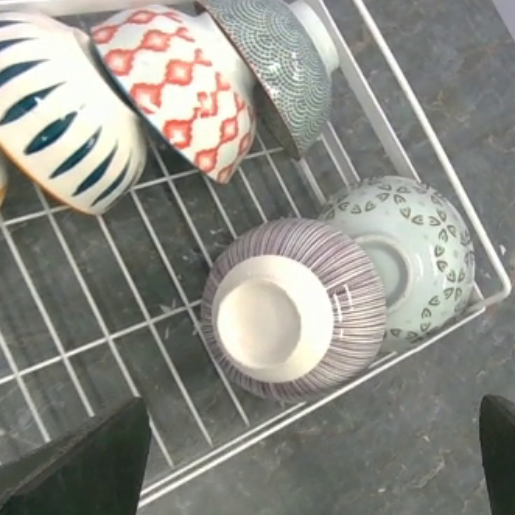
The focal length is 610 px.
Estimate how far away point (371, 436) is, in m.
0.458
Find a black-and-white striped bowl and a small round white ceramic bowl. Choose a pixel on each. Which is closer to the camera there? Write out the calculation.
Black-and-white striped bowl: at (313, 245), depth ≈ 33.2 cm
Small round white ceramic bowl: at (25, 73), depth ≈ 28.0 cm
Comparison: 28.0 < 33.2
Closer: small round white ceramic bowl
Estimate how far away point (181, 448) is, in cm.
39.3
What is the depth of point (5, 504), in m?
0.083
